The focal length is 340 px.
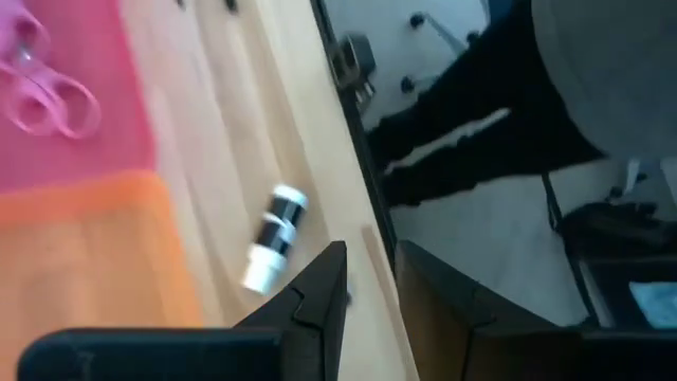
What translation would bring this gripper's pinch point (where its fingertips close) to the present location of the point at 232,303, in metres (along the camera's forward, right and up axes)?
(0.202, -0.110, -0.081)

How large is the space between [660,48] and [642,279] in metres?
1.775

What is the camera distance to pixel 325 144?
15.30 inches

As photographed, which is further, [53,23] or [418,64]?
[418,64]

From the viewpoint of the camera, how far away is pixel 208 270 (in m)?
0.309

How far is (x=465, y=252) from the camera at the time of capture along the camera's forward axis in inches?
63.23

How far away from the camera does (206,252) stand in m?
0.311

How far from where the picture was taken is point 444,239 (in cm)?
156.4

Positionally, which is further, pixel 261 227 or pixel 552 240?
pixel 552 240

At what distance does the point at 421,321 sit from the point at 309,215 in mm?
286

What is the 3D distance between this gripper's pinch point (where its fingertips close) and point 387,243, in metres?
0.294

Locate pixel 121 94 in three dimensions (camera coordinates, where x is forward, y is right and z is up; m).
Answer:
(0.303, -0.197, 0.089)

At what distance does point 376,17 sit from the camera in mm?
1588

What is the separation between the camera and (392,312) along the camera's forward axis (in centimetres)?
38.6

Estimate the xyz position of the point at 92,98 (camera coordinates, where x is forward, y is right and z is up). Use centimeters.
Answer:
(28.7, -21.0, 8.0)

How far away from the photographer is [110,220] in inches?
11.12

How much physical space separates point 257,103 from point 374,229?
0.623ft

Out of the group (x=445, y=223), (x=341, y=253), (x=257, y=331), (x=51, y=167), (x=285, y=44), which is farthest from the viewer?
(x=445, y=223)

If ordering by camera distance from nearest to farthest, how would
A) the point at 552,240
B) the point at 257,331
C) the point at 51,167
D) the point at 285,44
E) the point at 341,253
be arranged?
the point at 257,331 → the point at 341,253 → the point at 51,167 → the point at 285,44 → the point at 552,240

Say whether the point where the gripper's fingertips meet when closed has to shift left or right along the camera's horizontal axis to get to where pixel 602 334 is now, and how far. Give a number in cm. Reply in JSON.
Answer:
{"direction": "right", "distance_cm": 1.7}

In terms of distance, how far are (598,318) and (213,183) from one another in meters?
2.357

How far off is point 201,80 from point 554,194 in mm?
2123

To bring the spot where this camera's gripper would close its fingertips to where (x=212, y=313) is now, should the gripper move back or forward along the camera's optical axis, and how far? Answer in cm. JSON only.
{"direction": "forward", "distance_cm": 19.4}

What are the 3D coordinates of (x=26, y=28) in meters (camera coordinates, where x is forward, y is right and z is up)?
(0.277, -0.256, 0.135)

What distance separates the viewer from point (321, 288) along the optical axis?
0.072m

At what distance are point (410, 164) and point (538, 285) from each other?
3.759ft

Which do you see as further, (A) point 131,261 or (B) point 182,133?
(B) point 182,133
